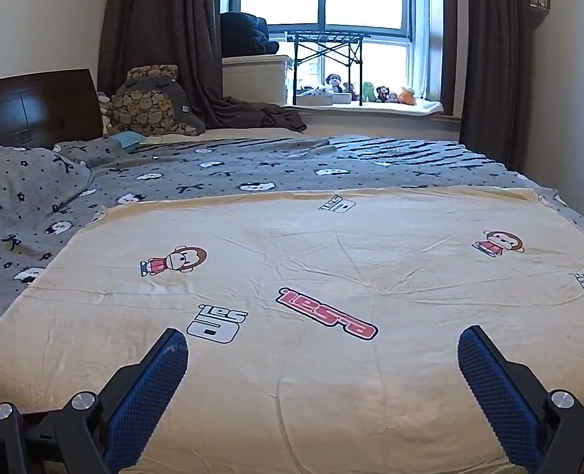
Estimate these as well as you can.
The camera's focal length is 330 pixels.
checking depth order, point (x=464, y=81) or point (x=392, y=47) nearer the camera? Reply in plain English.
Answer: Between point (x=464, y=81) and point (x=392, y=47), the one that comes first in depth is point (x=464, y=81).
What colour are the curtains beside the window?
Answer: Dark brown or grey
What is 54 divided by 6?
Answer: 9
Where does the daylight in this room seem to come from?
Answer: The window at the back
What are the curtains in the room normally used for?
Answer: They are used to block light and give privacy at a window.
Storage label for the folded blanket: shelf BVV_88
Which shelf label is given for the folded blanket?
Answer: The folded blanket should go on shelf BVV_88.
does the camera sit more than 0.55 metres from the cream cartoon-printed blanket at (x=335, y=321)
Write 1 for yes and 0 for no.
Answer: 0
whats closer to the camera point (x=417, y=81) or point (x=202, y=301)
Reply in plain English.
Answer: Between point (x=202, y=301) and point (x=417, y=81), the nearer to the camera turns out to be point (x=202, y=301).
